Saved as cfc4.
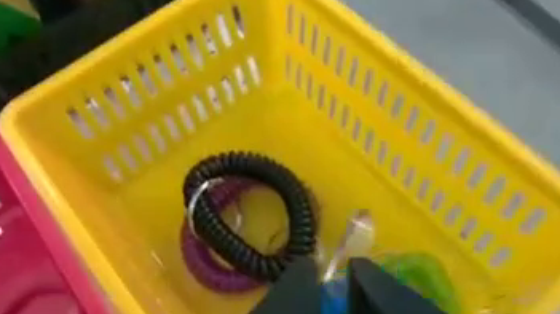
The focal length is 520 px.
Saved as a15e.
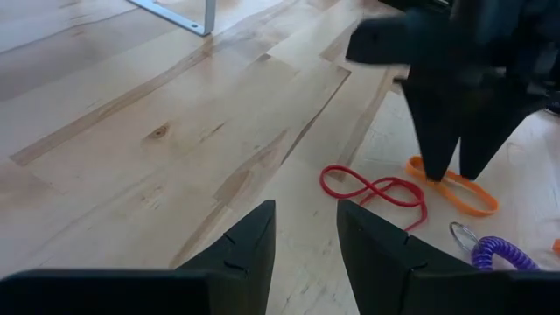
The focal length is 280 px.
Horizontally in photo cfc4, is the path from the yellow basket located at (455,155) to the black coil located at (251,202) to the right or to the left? left
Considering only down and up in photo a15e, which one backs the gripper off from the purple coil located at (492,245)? up
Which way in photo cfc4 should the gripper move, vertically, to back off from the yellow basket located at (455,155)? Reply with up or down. down
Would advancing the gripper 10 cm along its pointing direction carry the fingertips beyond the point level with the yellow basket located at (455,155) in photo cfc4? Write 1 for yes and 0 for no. 1
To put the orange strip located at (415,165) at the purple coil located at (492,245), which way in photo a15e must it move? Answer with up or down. down
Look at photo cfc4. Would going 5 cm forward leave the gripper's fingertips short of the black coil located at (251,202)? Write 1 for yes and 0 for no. 1
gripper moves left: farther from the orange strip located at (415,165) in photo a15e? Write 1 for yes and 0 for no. 1
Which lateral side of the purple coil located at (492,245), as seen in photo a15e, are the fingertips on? left
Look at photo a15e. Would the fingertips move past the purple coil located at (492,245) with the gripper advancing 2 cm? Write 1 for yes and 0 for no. 0
